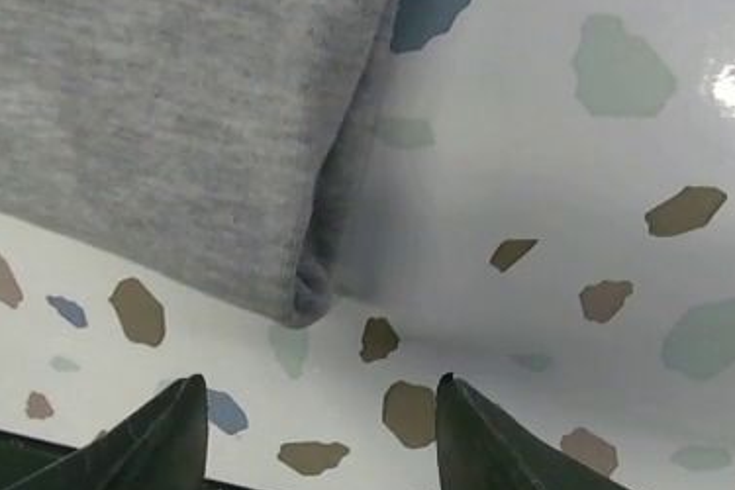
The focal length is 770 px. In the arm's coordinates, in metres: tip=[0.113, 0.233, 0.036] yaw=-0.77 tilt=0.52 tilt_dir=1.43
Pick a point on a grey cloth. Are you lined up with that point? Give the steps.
Grey cloth: at (104, 34)
Spot straight below the gripper: (361, 331)
Offset right in the image ≈ -0.044 m
Offset up in the image ≈ 0.064 m
Image right, in the arm's axes = (cos(yaw), sin(yaw)) = (cos(-0.77), sin(-0.77)) = (0.718, -0.696)
Image up, in the arm's axes = (-sin(yaw), cos(yaw)) = (0.696, 0.718)
Move = offset right * image right + offset up * image up = -0.044 * (0.718, -0.696) + 0.064 * (0.696, 0.718) = (0.013, 0.077) m
New position = tip + move = (0.113, 0.233) + (0.013, 0.077) = (0.126, 0.310) m
Length of the move = sqrt(0.013^2 + 0.077^2) = 0.078 m
Lined up (within 0.02 m)? 0.078 >= 0.02, so no
